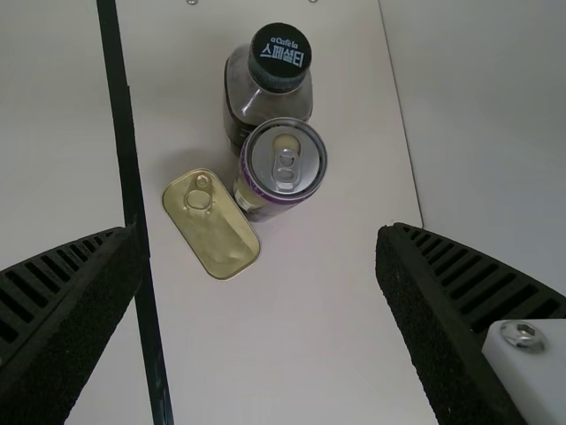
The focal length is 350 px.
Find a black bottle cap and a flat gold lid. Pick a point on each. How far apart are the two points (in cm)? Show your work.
Black bottle cap: at (280, 57), depth ≈ 21.6 cm
Flat gold lid: at (213, 235), depth ≈ 31.0 cm
Gap across the image ≈ 13.1 cm
Depth gap = 31.0 − 21.6 = 9.4 cm
Total distance = √(gap across the image² + depth gap²) = √(13.1² + 9.4²) = 16.1 cm
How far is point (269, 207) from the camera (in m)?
0.248
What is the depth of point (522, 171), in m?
0.276
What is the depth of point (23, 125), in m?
0.334
